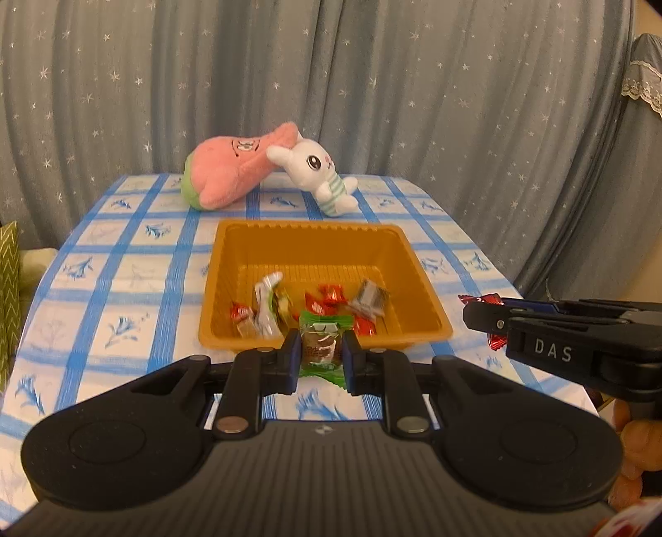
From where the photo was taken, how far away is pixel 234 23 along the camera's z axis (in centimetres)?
56.8

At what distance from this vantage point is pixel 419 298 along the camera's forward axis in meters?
0.378

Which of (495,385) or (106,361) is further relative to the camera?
(106,361)

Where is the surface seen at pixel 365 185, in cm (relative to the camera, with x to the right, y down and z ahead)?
(10.6, -19.2, 75.4)

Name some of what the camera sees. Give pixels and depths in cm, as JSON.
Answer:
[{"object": "pink plush toy", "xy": [232, 169], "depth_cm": 51.0}, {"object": "orange plastic tray", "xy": [314, 242], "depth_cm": 45.2}, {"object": "green-wrapped snack", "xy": [323, 345], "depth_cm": 14.9}, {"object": "blue checked tablecloth", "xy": [123, 289], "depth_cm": 37.5}, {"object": "white bunny plush", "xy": [318, 176], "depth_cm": 53.4}]

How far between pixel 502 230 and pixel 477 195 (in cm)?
19.9

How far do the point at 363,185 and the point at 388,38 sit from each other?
401 millimetres

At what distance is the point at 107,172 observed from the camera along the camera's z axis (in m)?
0.677

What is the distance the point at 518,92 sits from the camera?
0.779 meters

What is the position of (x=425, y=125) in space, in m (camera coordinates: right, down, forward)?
(0.299, -0.399, 0.807)

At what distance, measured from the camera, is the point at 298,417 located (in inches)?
11.27

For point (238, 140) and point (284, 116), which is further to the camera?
point (284, 116)

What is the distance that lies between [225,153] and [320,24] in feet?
1.298

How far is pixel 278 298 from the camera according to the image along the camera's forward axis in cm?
37.9

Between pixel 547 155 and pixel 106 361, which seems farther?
pixel 547 155

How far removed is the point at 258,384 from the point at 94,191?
921mm

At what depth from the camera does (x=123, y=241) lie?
455mm

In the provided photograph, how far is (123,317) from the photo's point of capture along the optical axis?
339 mm
